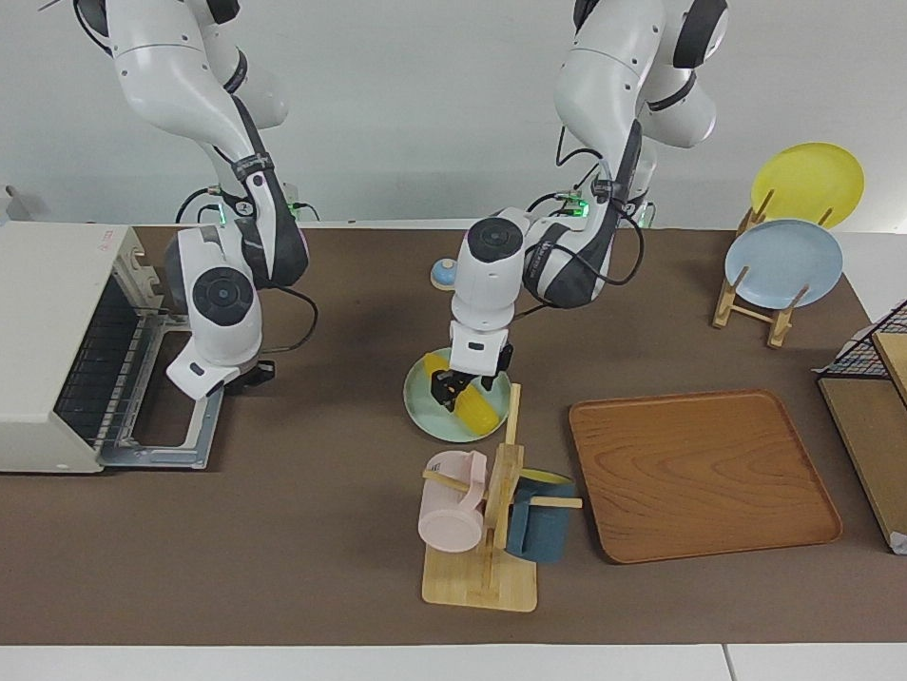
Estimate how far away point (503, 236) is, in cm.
72.8
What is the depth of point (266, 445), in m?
0.948
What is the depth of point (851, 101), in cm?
173.8
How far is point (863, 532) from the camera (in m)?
0.884
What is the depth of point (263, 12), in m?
1.468
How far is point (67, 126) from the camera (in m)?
1.694
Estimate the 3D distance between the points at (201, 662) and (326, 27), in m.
1.429
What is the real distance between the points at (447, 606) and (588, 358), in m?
0.495
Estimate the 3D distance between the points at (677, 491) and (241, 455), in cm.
68.9
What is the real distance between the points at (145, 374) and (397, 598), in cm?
54.7
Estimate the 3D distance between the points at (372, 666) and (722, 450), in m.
0.632
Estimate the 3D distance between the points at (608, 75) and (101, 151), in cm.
161.4
